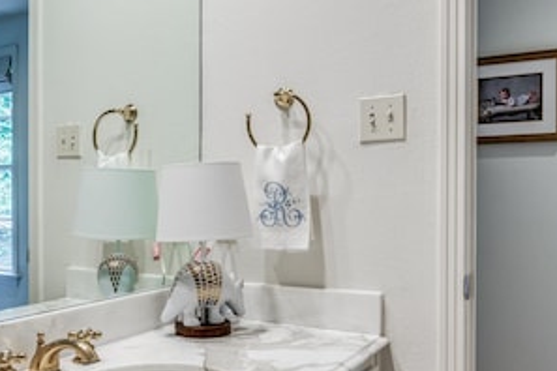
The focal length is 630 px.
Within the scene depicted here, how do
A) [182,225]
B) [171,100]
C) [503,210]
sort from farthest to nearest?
[503,210] → [171,100] → [182,225]

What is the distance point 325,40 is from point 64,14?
0.63 meters

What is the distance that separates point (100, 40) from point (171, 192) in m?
0.44

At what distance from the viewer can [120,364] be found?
1.21m

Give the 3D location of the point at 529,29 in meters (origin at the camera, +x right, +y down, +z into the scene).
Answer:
(1.00, -0.62, 2.68)

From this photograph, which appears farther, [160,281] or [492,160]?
[492,160]

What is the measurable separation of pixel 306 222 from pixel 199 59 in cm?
56

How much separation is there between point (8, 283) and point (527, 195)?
7.02ft

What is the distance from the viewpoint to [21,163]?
1.26 metres

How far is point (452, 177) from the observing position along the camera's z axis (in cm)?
145

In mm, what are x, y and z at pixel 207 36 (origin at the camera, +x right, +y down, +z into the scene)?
(-201, -410, 1744)

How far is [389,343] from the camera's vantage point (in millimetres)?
1498

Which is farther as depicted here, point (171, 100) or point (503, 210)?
point (503, 210)

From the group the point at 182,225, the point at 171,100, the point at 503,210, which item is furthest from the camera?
the point at 503,210

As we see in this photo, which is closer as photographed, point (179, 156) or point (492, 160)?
point (179, 156)

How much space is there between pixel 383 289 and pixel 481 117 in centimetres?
149

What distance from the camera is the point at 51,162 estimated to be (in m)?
1.35

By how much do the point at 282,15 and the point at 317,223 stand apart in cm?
54

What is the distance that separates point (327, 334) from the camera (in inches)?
59.1

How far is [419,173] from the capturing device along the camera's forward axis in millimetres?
1488

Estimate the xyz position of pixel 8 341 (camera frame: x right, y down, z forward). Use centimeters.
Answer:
(-51, 29, 112)

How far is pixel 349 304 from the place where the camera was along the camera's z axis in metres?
1.53

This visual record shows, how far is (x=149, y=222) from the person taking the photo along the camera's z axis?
164cm
